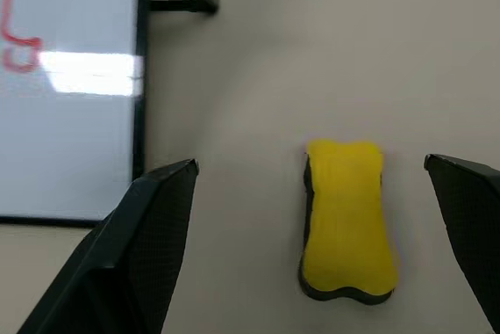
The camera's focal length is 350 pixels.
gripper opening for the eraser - 1.3 in
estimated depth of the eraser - 5.8 in
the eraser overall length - 2.7 in
